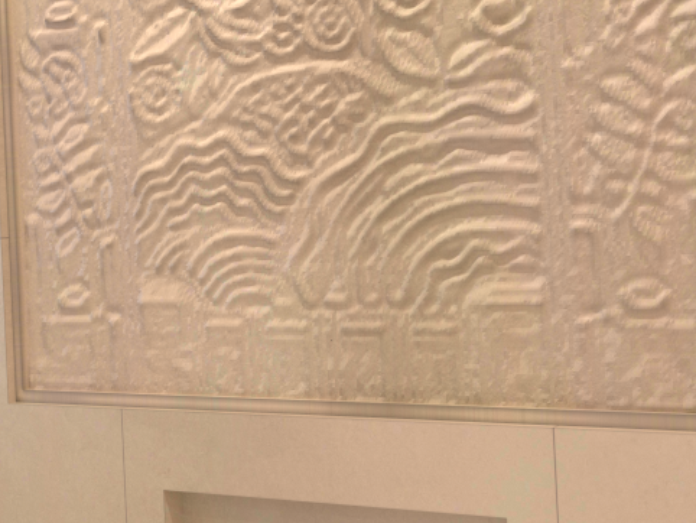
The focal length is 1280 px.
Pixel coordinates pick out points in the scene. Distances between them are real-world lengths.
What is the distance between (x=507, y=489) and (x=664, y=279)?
1.01ft

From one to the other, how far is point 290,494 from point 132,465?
0.85 feet

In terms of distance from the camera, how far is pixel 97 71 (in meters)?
1.82

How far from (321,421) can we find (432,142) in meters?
0.38

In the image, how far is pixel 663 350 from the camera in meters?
1.41

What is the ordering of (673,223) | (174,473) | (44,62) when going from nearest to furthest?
(673,223), (174,473), (44,62)

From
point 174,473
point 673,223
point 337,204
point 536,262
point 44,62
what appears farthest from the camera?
point 44,62

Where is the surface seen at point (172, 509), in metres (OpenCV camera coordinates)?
(-0.24, 0.34, 1.78)

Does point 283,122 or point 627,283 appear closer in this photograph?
point 627,283

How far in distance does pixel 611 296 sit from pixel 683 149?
0.19 meters

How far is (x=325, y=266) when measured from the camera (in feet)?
5.38

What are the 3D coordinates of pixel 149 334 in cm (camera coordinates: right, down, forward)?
(-27, 10, 180)

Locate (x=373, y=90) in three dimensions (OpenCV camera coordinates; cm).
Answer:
(3, -21, 159)

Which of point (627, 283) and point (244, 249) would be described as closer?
point (627, 283)

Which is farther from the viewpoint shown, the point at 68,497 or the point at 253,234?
the point at 68,497

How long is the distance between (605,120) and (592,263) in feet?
0.54

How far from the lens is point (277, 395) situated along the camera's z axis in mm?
1690

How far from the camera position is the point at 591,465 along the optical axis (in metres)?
1.44

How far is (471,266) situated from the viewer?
5.04 ft

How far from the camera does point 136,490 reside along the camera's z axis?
5.87 ft

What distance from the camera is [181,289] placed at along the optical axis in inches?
69.5

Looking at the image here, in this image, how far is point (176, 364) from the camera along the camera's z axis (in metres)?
1.77

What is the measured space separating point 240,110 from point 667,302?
0.63 meters
